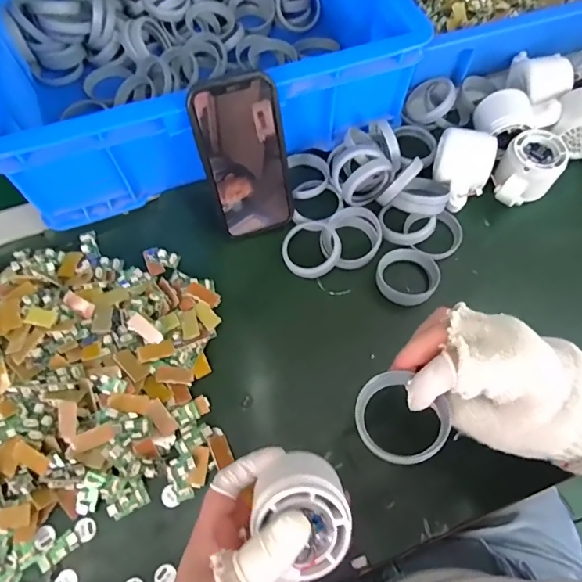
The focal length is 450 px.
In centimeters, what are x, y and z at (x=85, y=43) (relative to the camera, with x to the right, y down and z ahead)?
(-25.2, -30.3, 56.7)

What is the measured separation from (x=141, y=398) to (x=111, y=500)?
3.26 inches

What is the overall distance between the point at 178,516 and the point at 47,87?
0.54m

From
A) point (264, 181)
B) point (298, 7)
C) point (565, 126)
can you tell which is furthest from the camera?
point (298, 7)

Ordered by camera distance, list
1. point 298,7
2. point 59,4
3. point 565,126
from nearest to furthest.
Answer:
point 565,126 → point 59,4 → point 298,7

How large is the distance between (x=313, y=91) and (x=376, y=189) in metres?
0.12

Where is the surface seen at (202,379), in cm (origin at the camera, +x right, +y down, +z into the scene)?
(-8.0, 8.1, 40.2)

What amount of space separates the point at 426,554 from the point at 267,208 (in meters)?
0.38

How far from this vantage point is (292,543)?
0.766 feet

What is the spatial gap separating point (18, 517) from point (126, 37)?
1.698ft

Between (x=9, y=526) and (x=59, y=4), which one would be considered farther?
(x=59, y=4)

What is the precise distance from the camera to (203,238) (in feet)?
1.53

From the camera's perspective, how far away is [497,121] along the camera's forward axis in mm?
477

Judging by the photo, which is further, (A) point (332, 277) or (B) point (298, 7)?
(B) point (298, 7)

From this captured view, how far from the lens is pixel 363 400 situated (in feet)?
0.95

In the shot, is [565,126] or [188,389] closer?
[188,389]

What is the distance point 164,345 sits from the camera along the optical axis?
41.3 centimetres

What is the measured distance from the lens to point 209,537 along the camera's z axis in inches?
10.69

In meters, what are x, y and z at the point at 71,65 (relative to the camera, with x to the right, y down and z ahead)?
(-0.273, -0.280, 0.575)

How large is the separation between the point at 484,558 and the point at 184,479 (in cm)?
30.6

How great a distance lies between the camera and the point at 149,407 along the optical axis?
380mm

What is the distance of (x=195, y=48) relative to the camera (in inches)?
22.05

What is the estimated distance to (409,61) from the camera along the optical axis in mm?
444
